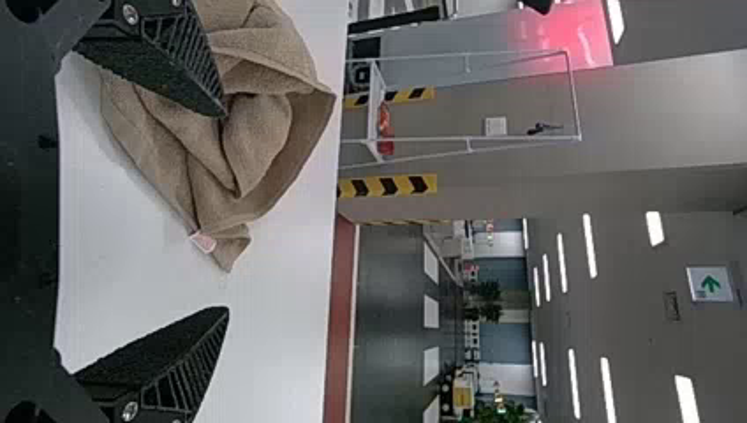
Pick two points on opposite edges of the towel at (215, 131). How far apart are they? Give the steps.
True size: about 18.6 cm
Endpoints: (151, 182), (311, 57)
Size in pixels = sqrt((311 - 151)^2 + (182 - 57)^2) = 203 px
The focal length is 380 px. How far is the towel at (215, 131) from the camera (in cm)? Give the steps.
Distance from the camera = focal length * true size / size in pixels = 380 * 18.6 / 203 = 34.8 cm
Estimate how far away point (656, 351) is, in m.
3.871
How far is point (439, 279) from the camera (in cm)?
870.5
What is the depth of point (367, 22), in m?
2.246
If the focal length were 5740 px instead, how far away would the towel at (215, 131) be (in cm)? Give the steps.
Distance from the camera = focal length * true size / size in pixels = 5740 * 18.6 / 203 = 525.9 cm
